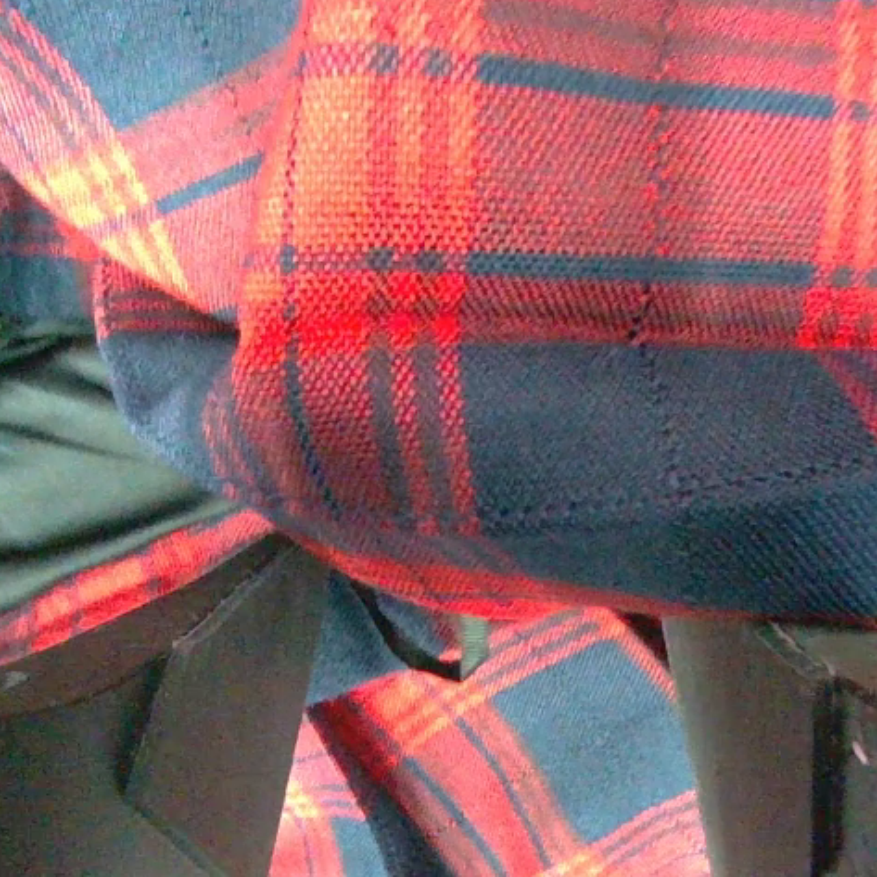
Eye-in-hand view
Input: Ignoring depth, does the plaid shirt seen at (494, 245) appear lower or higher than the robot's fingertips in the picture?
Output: higher
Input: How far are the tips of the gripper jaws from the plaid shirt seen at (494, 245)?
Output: 6.5 cm
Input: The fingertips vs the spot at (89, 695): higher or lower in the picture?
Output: higher
